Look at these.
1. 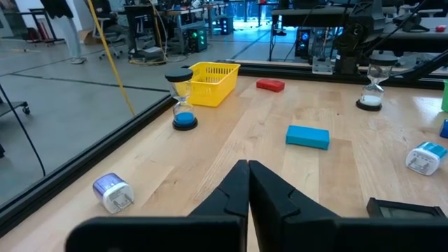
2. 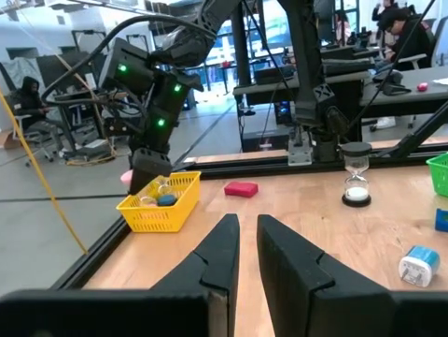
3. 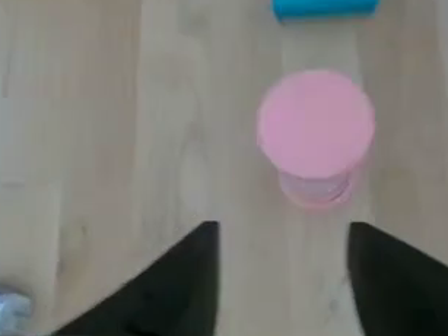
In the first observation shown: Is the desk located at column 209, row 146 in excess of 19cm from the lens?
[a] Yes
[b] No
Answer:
a
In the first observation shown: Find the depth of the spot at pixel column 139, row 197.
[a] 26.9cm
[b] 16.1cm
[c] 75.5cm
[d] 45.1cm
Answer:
a
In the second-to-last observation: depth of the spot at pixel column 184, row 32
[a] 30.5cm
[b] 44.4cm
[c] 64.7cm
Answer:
b
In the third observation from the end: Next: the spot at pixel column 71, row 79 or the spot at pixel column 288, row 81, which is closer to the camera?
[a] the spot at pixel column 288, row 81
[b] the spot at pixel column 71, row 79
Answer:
a
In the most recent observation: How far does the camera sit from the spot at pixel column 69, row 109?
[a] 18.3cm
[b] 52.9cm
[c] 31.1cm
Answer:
c
